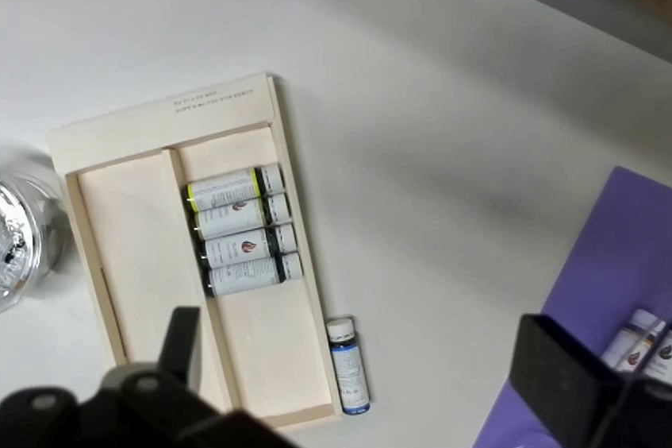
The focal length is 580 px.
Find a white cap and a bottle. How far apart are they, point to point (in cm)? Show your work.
White cap: pixel (341, 325), depth ≈ 49.6 cm
Bottle: pixel (348, 367), depth ≈ 50.2 cm
Difference in the image plane ≈ 3.8 cm
Depth difference = 50.2 − 49.6 = 0.6 cm
Distance = √(difference in the image plane² + depth difference²) = √(3.8² + 0.6²) = 3.8 cm
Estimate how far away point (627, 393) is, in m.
0.116
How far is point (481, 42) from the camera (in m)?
0.460
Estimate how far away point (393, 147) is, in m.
0.475
